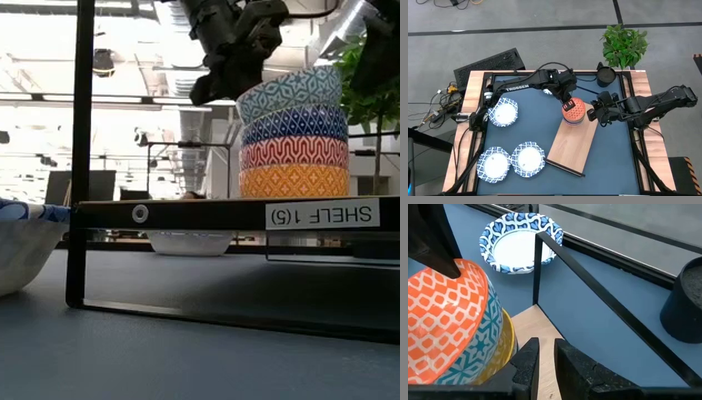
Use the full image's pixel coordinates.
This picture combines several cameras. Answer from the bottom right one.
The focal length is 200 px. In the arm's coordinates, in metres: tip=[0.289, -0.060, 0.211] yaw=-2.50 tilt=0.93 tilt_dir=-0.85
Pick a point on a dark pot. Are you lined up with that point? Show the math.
Dark pot: at (694, 298)
Going straight down, the gripper lands at: (551, 397)
Offset right in the picture ≈ 0.204 m
Offset up in the picture ≈ 0.117 m
Picture right, in the arm's axes = (cos(yaw), sin(yaw)) = (cos(-2.50), sin(-2.50)) = (-0.801, -0.598)
Picture up, in the arm's axes = (-sin(yaw), cos(yaw)) = (0.598, -0.801)
Move = offset right · picture right + offset up · picture up = 0.204 · (-0.801, -0.598) + 0.117 · (0.598, -0.801) = (-0.093, -0.216) m
New position = tip + move = (0.289, -0.060) + (-0.093, -0.216) = (0.196, -0.276) m
Distance to move = √((-0.093)² + (-0.216)²) = 0.235 m
Lined up (within 0.02 m)? 0.235 ≥ 0.02, so no
